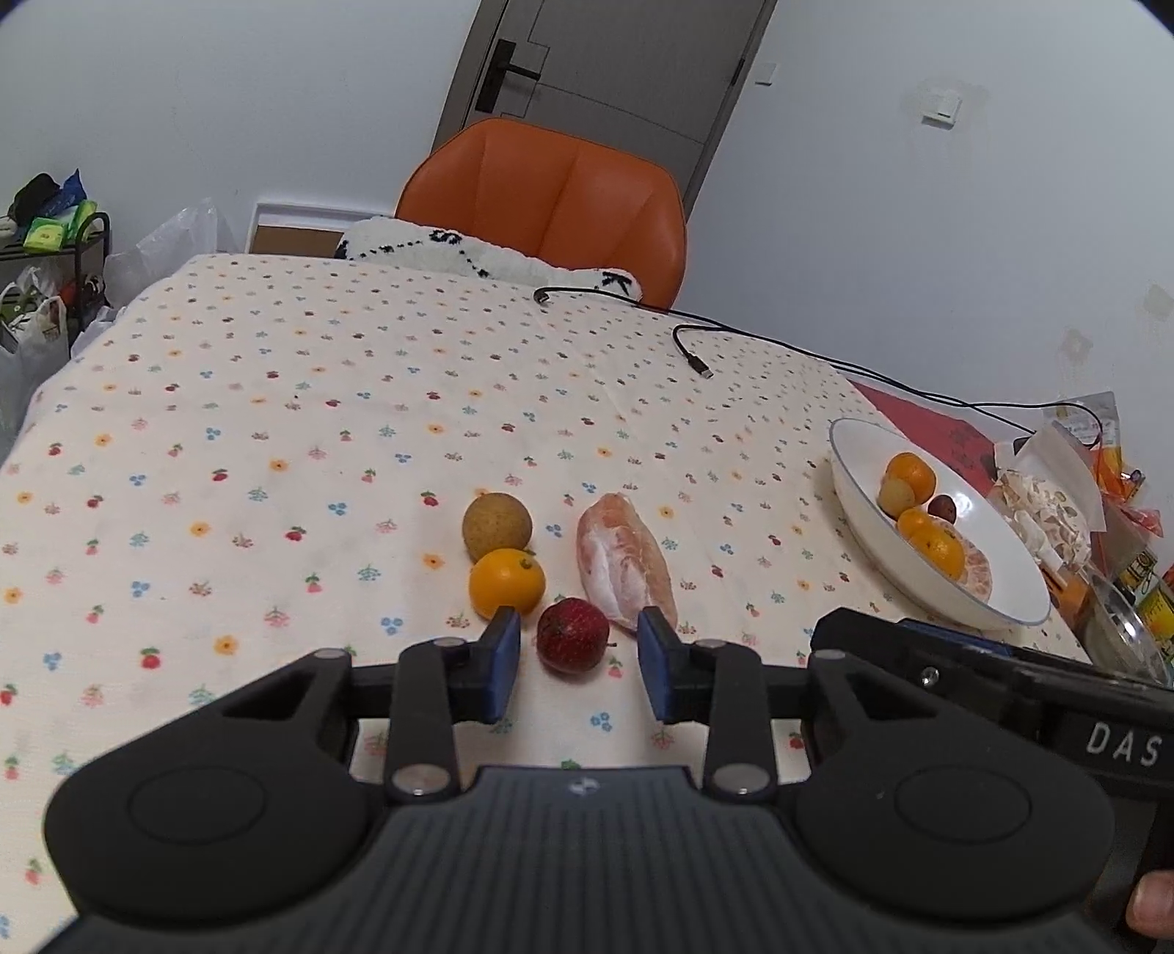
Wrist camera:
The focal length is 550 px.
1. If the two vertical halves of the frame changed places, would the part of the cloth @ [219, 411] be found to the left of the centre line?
no
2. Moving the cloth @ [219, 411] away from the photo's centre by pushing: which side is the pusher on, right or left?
right
